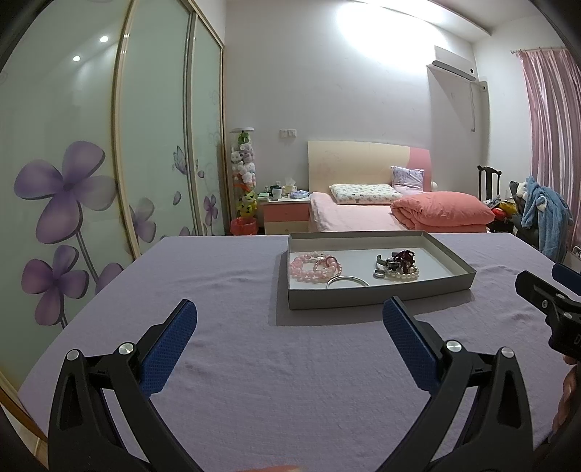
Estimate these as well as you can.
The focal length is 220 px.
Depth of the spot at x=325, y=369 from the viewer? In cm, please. approx. 19.9 cm
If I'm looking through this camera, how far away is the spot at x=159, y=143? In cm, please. approx. 101.3 cm
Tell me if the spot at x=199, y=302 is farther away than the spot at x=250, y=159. no
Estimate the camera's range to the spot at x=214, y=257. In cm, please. approx. 43.9 cm
